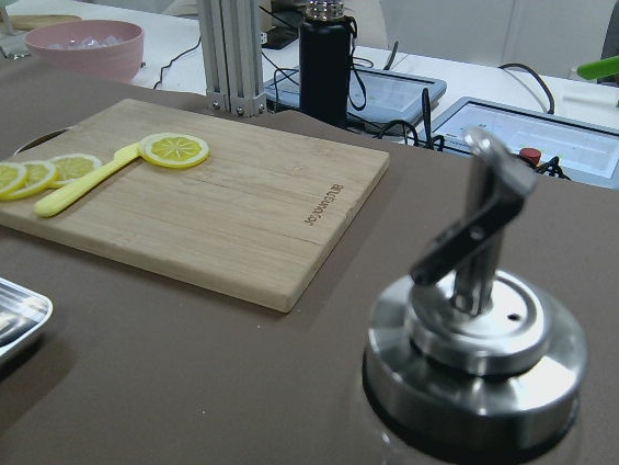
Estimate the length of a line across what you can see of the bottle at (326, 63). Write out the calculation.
True size ≈ 6.9 cm
Edge pixels: (299, 62), (349, 64)
Apparent size = √((349 - 299)² + (64 - 62)²) = 50 px
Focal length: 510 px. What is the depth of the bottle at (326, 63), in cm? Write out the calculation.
Distance from the camera = focal length · true size / apparent size = 510 · 6.9 / 50 = 70.4 cm
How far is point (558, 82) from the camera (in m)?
1.079
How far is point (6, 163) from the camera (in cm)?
44.8
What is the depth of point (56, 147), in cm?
49.8
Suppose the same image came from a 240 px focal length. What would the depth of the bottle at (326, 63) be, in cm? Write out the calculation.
Distance from the camera = focal length · true size / apparent size = 240 · 6.9 / 50 = 33.1 cm
